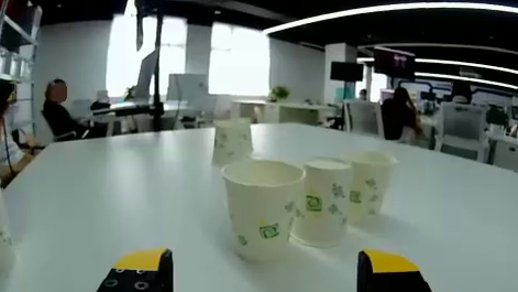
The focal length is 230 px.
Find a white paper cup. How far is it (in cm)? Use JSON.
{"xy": [263, 188], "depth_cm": 16.8}
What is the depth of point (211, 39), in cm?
502.3
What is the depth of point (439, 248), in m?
0.192
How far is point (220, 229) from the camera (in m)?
0.254
